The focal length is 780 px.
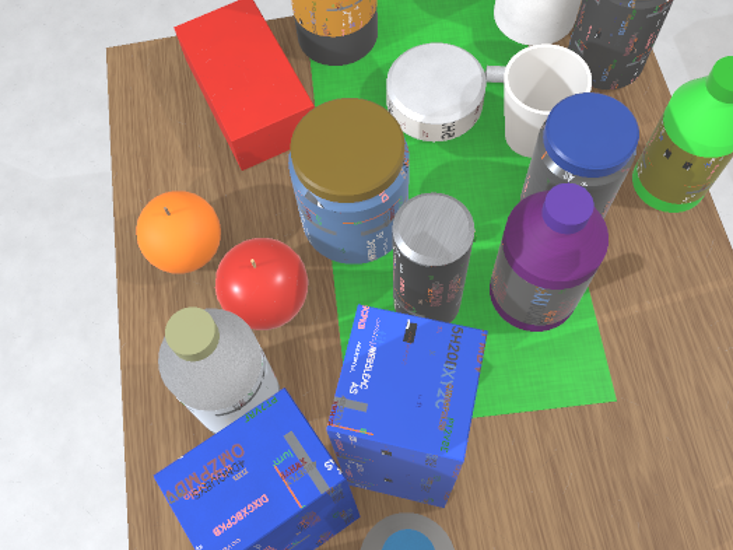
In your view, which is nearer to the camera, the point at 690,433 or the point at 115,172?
the point at 690,433

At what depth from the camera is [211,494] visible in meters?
0.409

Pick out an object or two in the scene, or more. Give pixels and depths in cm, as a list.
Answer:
- jar (625, 9): 61.0 cm
- bottle (697, 136): 56.5 cm

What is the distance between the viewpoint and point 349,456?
465 millimetres

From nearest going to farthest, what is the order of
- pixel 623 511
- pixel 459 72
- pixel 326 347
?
1. pixel 623 511
2. pixel 326 347
3. pixel 459 72

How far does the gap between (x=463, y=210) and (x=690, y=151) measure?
190mm

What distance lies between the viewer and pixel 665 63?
1.691 meters

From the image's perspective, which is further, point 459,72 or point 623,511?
point 459,72

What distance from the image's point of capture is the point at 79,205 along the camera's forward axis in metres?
1.608

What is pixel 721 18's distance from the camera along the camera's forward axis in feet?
5.684

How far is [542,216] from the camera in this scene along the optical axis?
0.515 metres

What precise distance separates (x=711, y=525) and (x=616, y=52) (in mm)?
373

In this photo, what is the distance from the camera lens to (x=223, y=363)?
1.574 feet

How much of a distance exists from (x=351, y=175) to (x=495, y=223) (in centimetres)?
16.3

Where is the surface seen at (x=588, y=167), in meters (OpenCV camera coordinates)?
(0.151, -0.074, 0.542)

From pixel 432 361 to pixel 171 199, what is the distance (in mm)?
288

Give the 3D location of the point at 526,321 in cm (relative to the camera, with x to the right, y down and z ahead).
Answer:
(12.1, 3.5, 60.0)

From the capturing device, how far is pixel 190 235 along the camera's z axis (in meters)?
0.602
